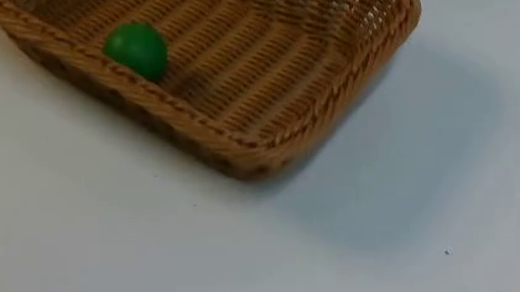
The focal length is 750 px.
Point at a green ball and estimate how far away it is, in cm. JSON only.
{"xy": [135, 46], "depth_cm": 51.2}
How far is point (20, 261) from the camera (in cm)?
45.1
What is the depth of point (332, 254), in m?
0.459
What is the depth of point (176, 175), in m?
0.497
